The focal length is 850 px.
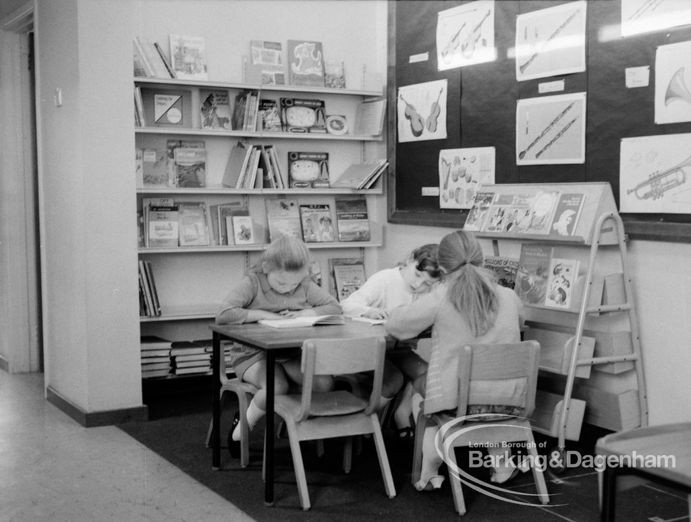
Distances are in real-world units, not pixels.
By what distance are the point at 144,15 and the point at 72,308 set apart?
196cm

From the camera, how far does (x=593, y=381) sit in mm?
4430

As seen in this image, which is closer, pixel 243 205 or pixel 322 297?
pixel 322 297

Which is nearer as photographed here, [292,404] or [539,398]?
[292,404]

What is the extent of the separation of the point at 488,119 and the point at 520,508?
8.19 ft

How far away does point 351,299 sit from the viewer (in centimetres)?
454

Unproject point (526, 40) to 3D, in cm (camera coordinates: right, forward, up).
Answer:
(102, 479, 124)

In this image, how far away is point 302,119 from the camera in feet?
19.2

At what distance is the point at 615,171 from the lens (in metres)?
4.29

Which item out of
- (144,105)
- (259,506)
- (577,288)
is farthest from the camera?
(144,105)

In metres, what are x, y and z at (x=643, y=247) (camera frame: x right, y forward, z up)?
(1.46, 4.16, 0.07)

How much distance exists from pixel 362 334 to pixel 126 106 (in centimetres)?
199

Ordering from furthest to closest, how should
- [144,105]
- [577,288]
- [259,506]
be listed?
[144,105] → [577,288] → [259,506]

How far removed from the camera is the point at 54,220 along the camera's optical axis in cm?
507

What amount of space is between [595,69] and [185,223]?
270cm

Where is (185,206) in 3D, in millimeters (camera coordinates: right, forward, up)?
(-1049, 5570, 360)

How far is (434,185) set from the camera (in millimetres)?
5629

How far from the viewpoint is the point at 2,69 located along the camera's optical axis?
20.6 ft

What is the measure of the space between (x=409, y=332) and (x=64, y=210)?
2.39m

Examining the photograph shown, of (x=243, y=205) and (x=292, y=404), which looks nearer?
(x=292, y=404)

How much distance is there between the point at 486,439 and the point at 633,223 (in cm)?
144

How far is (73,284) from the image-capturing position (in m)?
4.80

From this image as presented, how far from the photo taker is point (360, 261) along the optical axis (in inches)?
245
